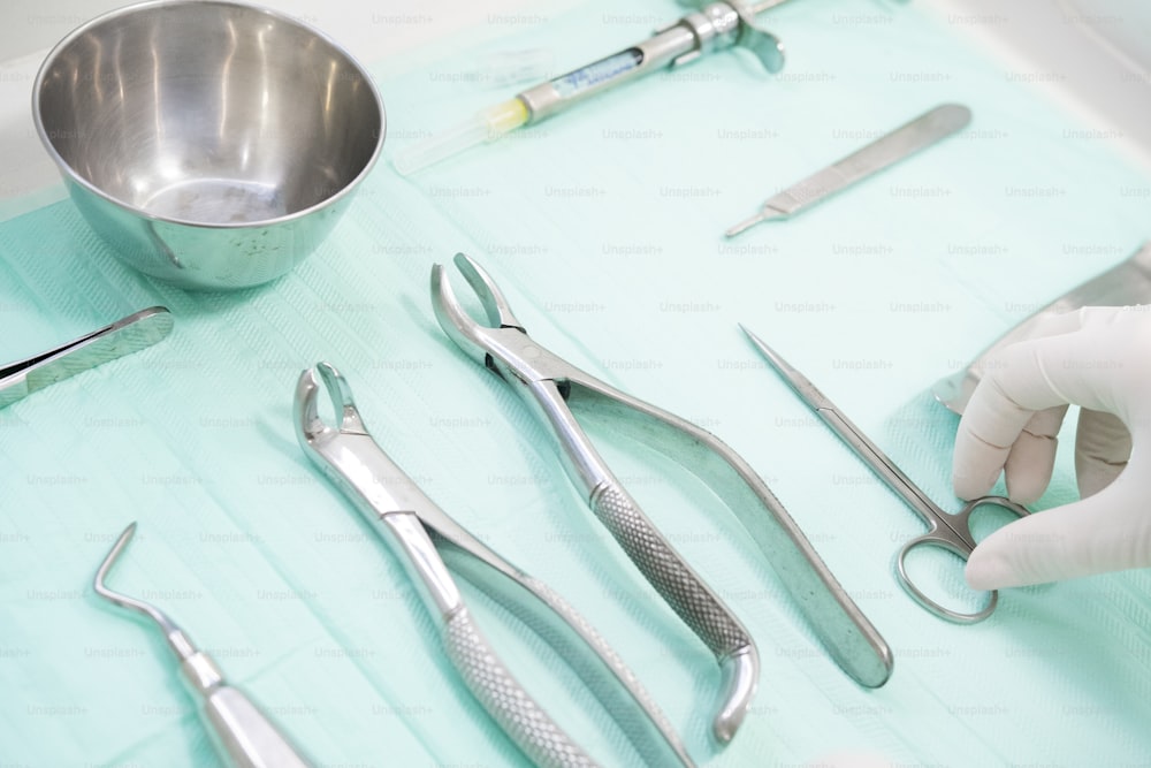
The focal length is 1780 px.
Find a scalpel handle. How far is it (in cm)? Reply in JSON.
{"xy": [874, 157], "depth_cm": 60.4}
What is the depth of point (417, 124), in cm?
58.4
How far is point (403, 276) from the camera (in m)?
0.538
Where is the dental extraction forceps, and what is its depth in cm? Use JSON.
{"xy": [632, 523], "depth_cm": 46.7}
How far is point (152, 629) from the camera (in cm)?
45.0
